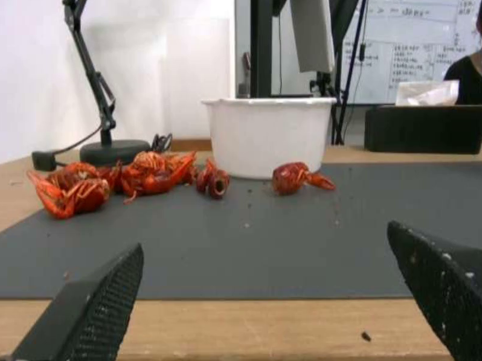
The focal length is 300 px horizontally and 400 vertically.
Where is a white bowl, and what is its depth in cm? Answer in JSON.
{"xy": [258, 134], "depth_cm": 42.6}
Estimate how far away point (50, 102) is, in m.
0.763
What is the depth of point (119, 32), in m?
0.724
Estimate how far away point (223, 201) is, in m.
0.363
